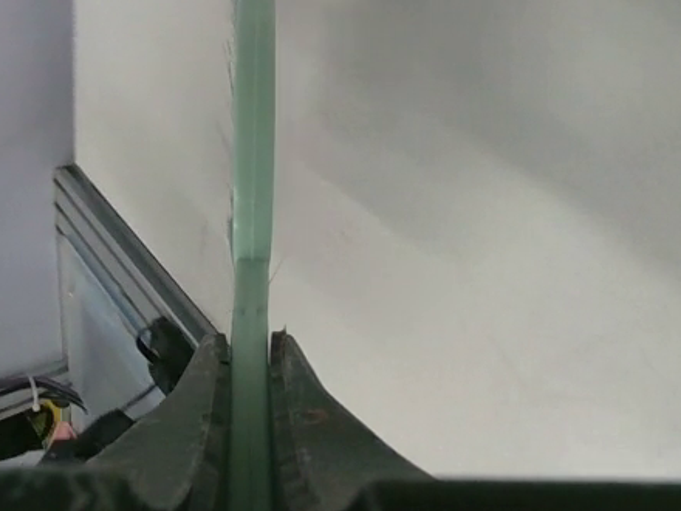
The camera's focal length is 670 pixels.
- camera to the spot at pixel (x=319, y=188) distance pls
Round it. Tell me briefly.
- The spot at pixel (x=319, y=188) appears at a camera distance of 14 inches.
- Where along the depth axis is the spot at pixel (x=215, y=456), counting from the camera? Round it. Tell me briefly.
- The camera sees the spot at pixel (x=215, y=456) at a depth of 3 inches.
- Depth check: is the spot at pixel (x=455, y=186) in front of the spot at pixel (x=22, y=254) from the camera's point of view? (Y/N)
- Y.
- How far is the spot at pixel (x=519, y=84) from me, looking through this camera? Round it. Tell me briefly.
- The estimated depth of the spot at pixel (x=519, y=84) from the camera is 10 inches.
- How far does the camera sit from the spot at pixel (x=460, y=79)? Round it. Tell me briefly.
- The range from the camera to the spot at pixel (x=460, y=79) is 10 inches.
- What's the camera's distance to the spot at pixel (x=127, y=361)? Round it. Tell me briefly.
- The depth of the spot at pixel (x=127, y=361) is 24 inches.
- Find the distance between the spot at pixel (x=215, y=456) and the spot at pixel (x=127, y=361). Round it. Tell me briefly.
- distance from the spot at pixel (x=215, y=456) to the spot at pixel (x=127, y=361) is roughly 23 inches
